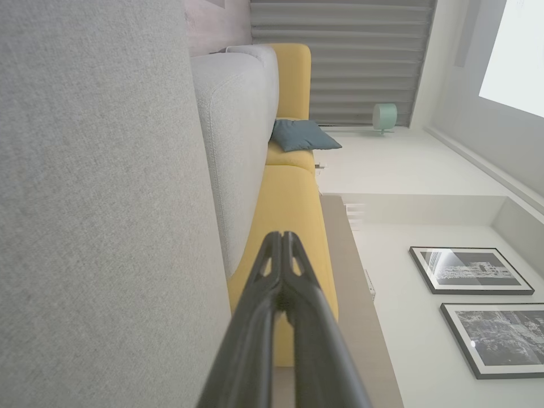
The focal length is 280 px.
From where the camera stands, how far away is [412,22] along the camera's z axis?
3150 mm

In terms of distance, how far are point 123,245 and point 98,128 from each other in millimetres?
84

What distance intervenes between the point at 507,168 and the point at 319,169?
163.8 centimetres

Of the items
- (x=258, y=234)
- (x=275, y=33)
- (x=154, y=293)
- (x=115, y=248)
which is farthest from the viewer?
(x=275, y=33)

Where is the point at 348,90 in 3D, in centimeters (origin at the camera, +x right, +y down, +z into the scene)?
(98.9, -146.4, 358.7)

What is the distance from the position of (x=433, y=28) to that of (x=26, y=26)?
4.050 metres

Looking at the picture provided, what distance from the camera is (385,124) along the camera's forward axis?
10.675ft

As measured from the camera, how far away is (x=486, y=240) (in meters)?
2.002

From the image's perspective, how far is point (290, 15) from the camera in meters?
3.214

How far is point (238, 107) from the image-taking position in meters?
0.771

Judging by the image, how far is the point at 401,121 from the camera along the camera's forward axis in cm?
373.6

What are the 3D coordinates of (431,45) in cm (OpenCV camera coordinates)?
(186.5, -186.5, 319.4)

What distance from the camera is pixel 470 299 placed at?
1.507 metres

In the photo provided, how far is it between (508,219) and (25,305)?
103.80 inches

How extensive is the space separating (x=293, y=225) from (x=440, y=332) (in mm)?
977

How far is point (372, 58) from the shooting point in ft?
11.069

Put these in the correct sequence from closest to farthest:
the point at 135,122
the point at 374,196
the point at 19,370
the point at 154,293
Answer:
the point at 19,370 < the point at 135,122 < the point at 154,293 < the point at 374,196

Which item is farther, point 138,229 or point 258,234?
point 258,234

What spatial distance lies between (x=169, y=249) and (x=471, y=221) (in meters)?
2.532

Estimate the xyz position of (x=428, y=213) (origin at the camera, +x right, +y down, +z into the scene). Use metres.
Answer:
(1.241, 0.074, 2.144)

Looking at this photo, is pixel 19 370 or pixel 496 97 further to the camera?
pixel 496 97

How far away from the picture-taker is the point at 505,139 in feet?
7.797

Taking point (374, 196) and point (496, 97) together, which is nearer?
point (374, 196)
